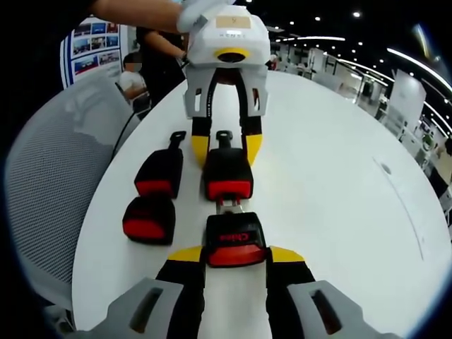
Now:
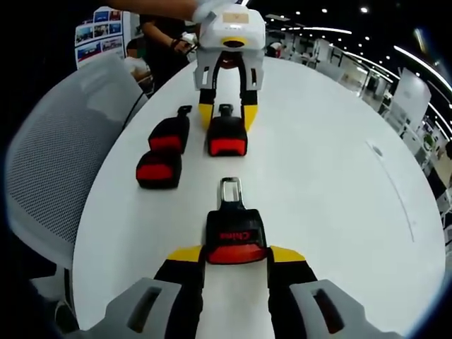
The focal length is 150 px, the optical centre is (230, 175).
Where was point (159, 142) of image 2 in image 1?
[148, 186]
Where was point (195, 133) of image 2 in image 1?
[189, 169]
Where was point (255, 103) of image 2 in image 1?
[259, 132]
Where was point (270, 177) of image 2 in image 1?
[279, 226]
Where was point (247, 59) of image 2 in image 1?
[247, 77]
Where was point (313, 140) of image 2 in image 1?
[323, 169]
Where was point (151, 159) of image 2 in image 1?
[138, 212]
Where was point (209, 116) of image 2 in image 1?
[205, 151]
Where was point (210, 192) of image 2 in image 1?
hidden
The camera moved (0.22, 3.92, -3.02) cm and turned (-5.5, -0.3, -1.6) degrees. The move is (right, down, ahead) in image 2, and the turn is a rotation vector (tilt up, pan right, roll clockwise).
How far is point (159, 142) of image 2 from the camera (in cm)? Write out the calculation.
In image 1: (148, 186)
Lens distortion: too large to triangulate
Estimated depth ≈ 18.0 cm
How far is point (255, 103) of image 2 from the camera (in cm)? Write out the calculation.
In image 1: (259, 132)
Lens distortion: too large to triangulate
Estimated depth ≈ 20.3 cm
